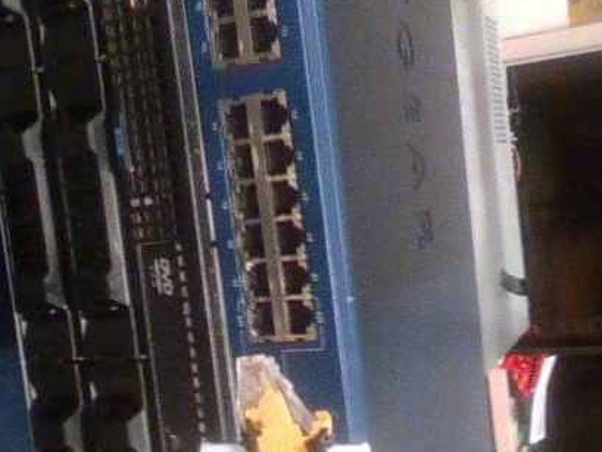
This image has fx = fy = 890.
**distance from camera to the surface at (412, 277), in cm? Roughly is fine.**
39 centimetres

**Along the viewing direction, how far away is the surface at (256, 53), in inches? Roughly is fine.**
12 inches

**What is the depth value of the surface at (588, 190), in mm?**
2668 millimetres

